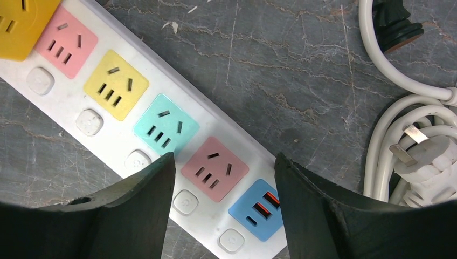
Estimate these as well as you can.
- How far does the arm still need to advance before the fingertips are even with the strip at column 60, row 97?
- 3.2 cm.
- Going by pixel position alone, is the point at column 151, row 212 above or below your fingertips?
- Below.
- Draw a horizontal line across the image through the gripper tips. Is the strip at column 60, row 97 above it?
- Yes.
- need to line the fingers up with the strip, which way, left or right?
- Left.
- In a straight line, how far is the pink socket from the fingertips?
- 1.1 cm.
